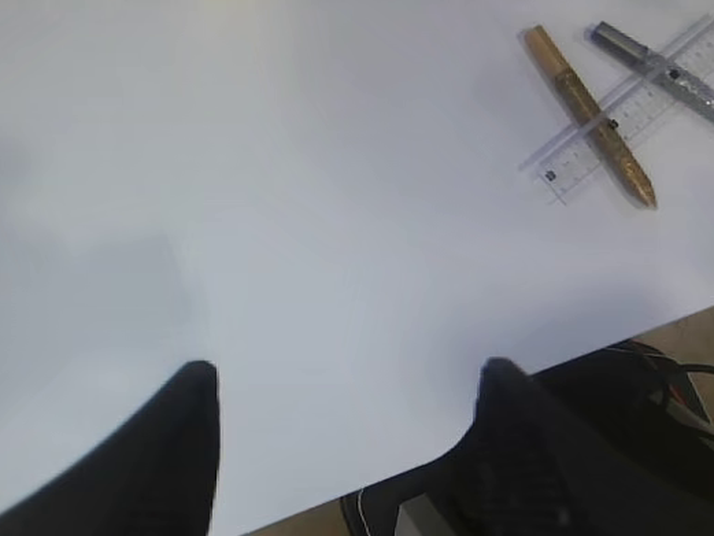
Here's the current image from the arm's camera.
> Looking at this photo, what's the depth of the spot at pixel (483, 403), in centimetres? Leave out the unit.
11.6
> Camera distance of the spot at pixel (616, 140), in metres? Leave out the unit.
0.402
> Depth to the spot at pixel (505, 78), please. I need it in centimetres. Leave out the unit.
41.1
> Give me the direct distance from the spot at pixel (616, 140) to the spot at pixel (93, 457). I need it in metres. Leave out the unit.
0.380
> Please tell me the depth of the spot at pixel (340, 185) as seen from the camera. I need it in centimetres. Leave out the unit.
39.7
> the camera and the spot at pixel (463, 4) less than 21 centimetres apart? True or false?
False
